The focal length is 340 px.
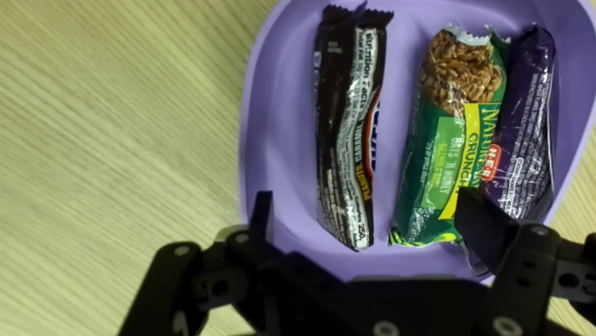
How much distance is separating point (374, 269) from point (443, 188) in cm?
7.5

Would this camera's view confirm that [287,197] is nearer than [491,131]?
No

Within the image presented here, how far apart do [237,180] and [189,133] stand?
0.038 metres

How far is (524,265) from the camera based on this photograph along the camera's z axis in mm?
90

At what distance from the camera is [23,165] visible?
175 mm

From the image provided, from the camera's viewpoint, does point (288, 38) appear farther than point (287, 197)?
No

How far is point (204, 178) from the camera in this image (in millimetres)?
192

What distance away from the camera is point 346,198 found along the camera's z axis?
16.9cm

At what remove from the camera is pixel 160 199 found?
0.193 metres

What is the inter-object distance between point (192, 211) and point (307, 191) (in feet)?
0.226

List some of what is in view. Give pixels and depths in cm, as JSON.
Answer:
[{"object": "purple bar", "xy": [526, 126], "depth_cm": 16.9}, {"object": "green bar", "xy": [442, 149], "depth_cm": 17.4}, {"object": "purple tray", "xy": [289, 117], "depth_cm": 18.5}, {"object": "table", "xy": [117, 140], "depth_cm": 17.7}]

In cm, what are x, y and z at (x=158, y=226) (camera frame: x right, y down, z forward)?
(-8.4, 3.6, 20.0)

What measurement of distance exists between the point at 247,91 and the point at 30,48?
0.325ft

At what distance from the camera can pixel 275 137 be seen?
0.619 feet

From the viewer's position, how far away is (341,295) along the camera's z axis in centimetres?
7.9

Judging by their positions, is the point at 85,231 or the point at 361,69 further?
the point at 85,231

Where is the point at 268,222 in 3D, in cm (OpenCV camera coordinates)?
(-1.2, 2.2, 12.8)

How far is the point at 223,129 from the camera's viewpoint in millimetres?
183
